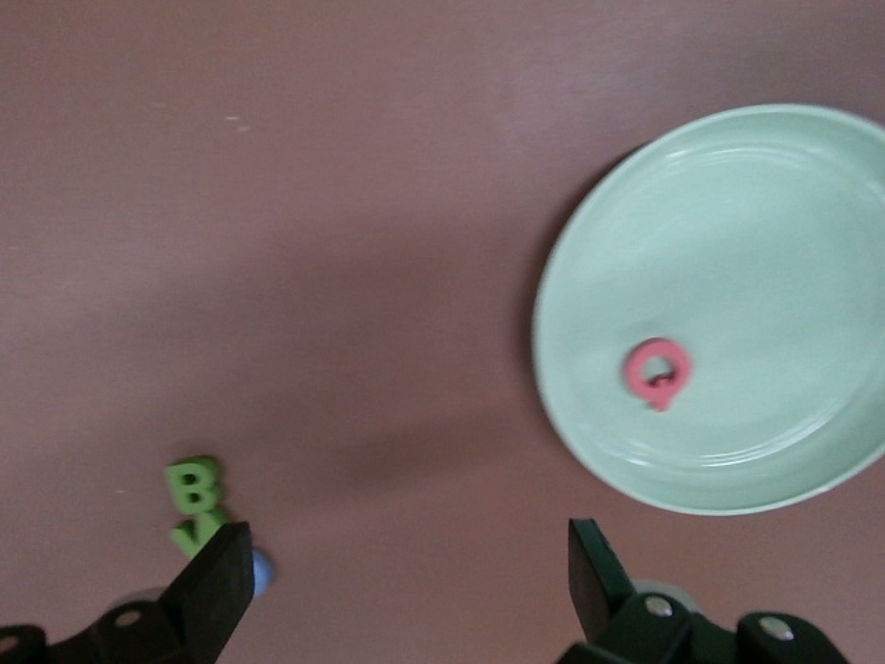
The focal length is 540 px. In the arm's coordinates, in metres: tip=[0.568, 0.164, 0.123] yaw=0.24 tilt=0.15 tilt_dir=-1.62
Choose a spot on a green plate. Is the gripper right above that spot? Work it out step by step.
Green plate: at (747, 208)
Spot straight below the gripper: (432, 385)
Gap right in the image ≈ 0.153 m
Gap up in the image ≈ 0.091 m
Image right, in the arm's axes = (cos(yaw), sin(yaw)) = (cos(0.24), sin(0.24)) = (0.971, 0.238)
Image up, in the arm's axes = (-sin(yaw), cos(yaw)) = (-0.238, 0.971)
Move = gap right * image right + gap up * image up = 0.153 * (0.971, 0.238) + 0.091 * (-0.238, 0.971) = (0.127, 0.125) m
New position = tip + move = (0.568, 0.164) + (0.127, 0.125) = (0.695, 0.289) m
Length of the move = sqrt(0.127^2 + 0.125^2) = 0.178 m
Lined up (within 0.02 m)? 0.178 >= 0.02, so no
